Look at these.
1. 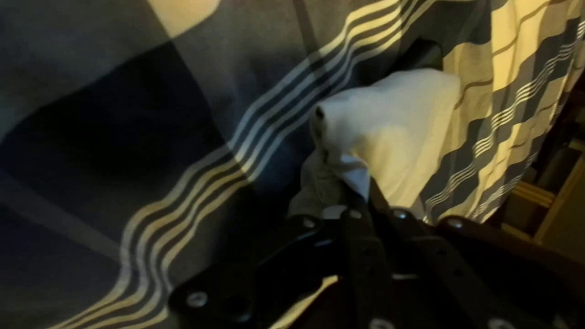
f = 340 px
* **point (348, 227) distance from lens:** 4.6 inches
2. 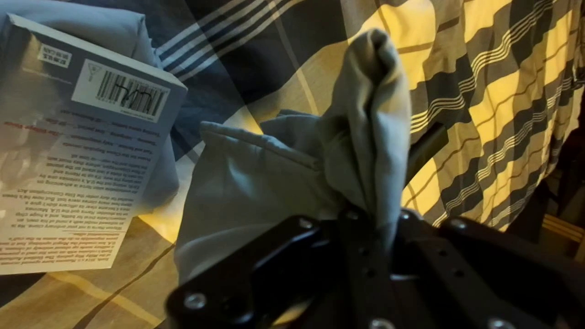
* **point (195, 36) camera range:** 12.0 inches
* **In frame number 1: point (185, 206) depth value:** 6.9 inches
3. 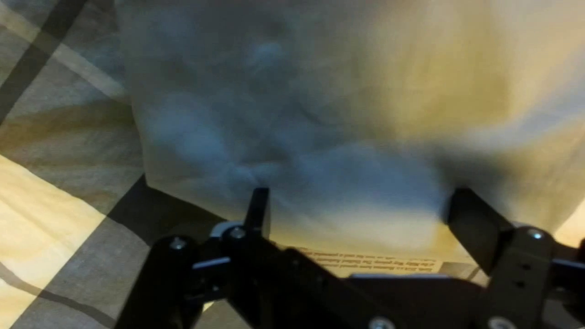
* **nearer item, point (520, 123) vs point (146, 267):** Point (146, 267)
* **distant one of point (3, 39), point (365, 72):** Point (3, 39)
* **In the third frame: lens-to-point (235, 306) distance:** 4.4 inches
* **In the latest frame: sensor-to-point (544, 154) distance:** 5.7 inches
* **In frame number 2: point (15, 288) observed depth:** 11.1 inches
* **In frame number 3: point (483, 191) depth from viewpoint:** 6.1 inches
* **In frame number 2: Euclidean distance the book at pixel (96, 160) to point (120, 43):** 3.4 inches
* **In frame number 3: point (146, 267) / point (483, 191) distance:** 5.6 inches
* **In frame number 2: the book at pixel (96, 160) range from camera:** 9.6 inches
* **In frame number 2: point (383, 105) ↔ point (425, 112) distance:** 20.5 inches
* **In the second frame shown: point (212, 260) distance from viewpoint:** 6.1 inches
